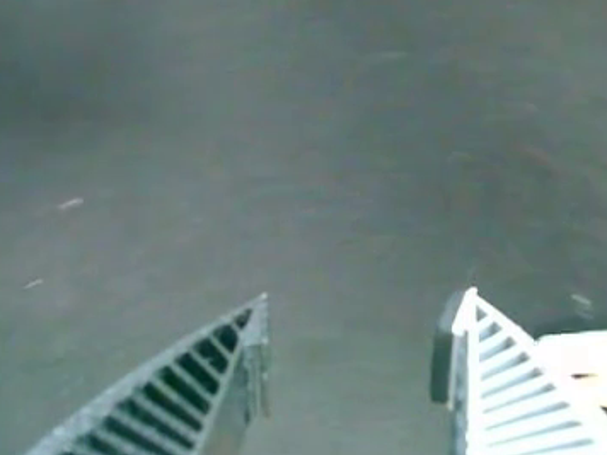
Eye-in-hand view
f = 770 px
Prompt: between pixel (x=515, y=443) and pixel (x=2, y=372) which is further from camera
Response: pixel (x=2, y=372)

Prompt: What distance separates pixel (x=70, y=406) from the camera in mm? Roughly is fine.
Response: 241 millimeters

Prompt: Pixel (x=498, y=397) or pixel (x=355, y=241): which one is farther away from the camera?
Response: pixel (x=355, y=241)

